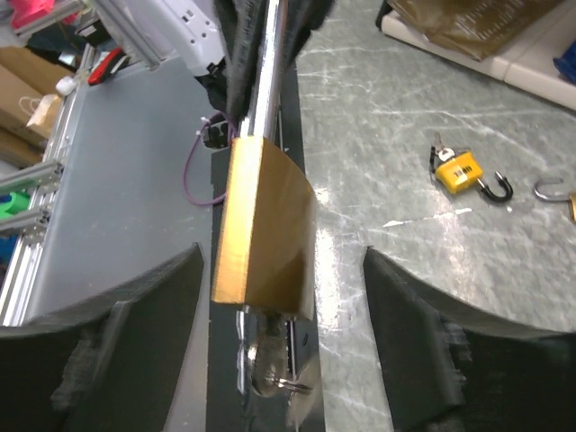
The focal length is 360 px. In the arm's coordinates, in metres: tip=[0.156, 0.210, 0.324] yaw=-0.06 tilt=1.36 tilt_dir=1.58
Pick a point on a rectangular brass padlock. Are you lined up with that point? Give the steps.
Rectangular brass padlock: pixel (265, 263)
Where the gripper would land if lowered vertically: (379, 345)
Offset right in the image ≈ 0.016 m, ignoring height (the point only appears left of the landing spot because of the viewpoint)
Offset up in the image ≈ -0.022 m, ignoring height (the point only appears above the landing spot because of the viewpoint)
Image right, in the arm's axes = (cos(yaw), sin(yaw)) = (cos(-0.06), sin(-0.06)) = (0.998, -0.060)
Image up, in the arm's axes = (-sin(yaw), cos(yaw)) = (0.060, 0.998)
Move = offset right · image right + offset up · image up = 0.016 · (0.998, -0.060) + (-0.022) · (0.060, 0.998) = (0.015, -0.023) m
Target = tip + move = (0.156, 0.210) + (0.015, -0.023) = (0.171, 0.187) m
Length of the move = √(0.015² + (-0.023)²) = 0.027 m
Lined up (within 0.02 m)? 0.027 ≥ 0.02, so no
